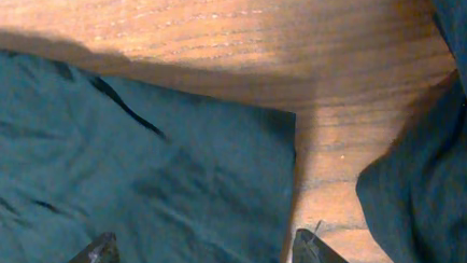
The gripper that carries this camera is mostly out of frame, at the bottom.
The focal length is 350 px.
Q: how far is the hand from the dark fabric at <30, 154> at the finger tips
Tell me briefly.
A: 0.182 m.
